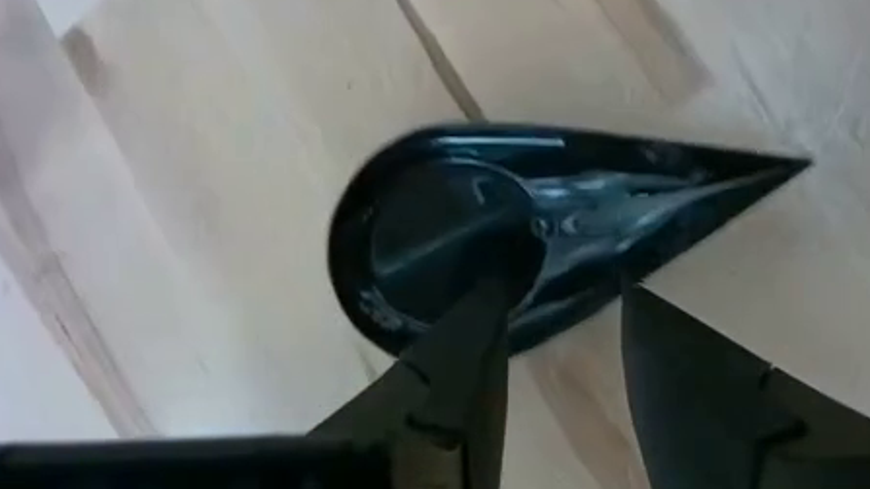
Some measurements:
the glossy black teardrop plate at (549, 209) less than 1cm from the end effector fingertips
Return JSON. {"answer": false}
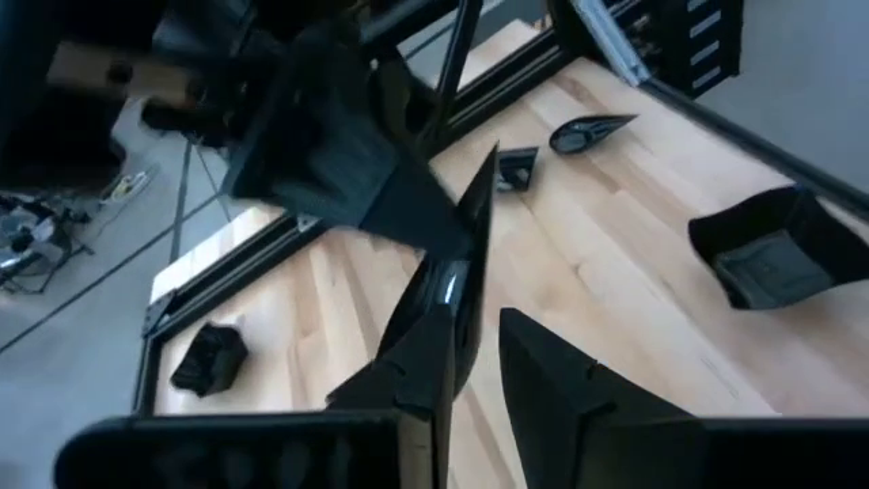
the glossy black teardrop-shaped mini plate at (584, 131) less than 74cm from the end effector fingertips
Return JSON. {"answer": true}
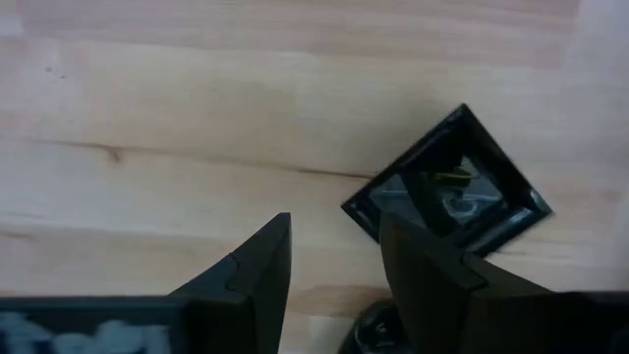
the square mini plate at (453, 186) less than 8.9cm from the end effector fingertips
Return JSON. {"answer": true}
